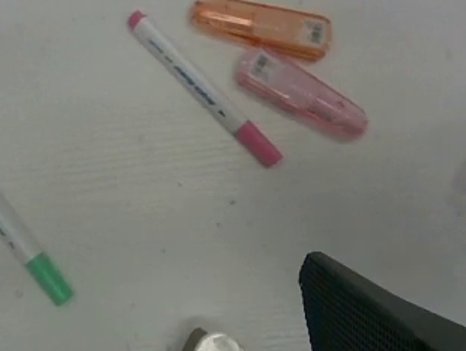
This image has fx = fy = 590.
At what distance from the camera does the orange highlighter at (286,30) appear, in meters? 0.347 meters, roughly.
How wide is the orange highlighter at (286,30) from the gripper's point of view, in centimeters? It's about 2.5 centimeters across.
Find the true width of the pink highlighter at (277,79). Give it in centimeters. 2.6 centimeters, roughly.
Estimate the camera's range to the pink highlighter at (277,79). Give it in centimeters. 34.5 centimeters, roughly.
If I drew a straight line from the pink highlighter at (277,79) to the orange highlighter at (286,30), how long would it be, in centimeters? Estimated: 3.0 centimeters.
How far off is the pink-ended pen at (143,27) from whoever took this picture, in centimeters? About 34.6 centimeters from the camera.
